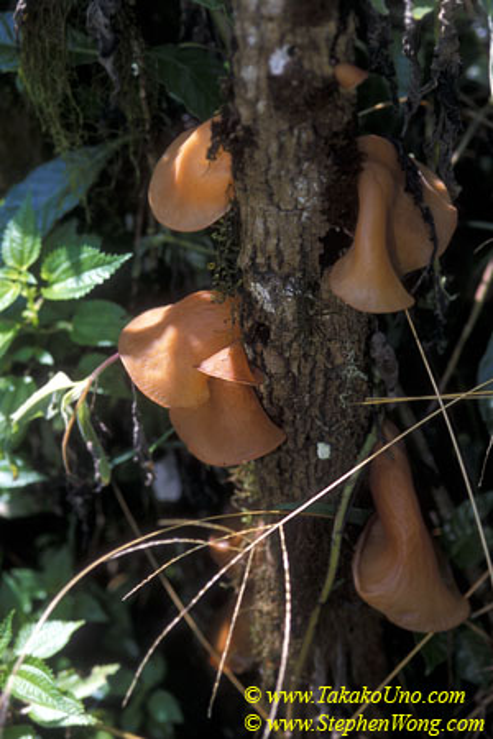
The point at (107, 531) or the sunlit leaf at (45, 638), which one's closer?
the sunlit leaf at (45, 638)
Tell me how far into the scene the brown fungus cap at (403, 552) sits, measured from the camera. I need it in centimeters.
56.8 centimeters
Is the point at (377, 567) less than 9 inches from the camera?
no
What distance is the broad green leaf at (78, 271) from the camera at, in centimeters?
63.4 centimeters
